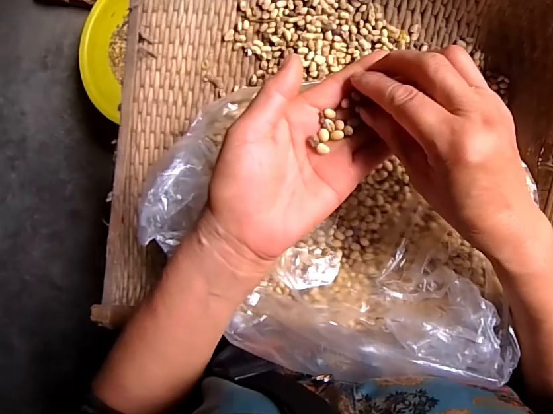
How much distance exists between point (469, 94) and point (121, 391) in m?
0.311

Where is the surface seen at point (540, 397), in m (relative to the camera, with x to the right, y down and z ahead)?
(0.214, 0.161, 0.260)

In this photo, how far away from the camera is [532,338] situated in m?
0.246

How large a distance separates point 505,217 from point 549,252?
0.053 metres

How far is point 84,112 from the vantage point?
87.5 centimetres

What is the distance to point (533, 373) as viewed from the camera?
259mm

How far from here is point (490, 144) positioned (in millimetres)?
189

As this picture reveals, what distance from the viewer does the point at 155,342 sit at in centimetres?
26.8

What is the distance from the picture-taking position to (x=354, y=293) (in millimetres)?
321

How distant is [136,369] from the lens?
10.68 inches

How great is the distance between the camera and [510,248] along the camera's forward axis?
0.723 ft

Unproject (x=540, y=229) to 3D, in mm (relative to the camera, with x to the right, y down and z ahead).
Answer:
(167, 14, 220)

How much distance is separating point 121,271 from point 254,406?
0.232 meters

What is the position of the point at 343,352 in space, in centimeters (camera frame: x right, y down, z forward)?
(4.7, 10.7, 28.3)

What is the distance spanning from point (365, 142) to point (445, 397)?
0.168 m

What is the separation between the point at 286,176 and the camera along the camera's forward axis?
25.3cm

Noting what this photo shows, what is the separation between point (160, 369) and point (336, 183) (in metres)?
0.180
